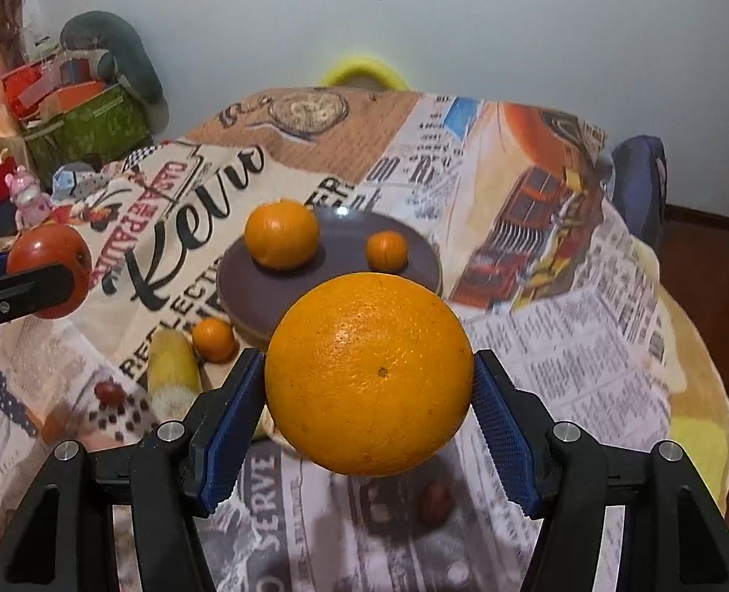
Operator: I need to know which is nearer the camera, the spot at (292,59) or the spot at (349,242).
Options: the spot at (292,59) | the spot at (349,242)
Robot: the spot at (349,242)
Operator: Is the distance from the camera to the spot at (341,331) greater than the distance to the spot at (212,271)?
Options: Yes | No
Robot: No
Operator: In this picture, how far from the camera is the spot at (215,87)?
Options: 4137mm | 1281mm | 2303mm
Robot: 1281mm
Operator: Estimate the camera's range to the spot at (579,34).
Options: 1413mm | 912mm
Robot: 912mm
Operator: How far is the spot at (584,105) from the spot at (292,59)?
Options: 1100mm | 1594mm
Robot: 1100mm
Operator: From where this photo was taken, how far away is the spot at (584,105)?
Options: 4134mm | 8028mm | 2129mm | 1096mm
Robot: 1096mm
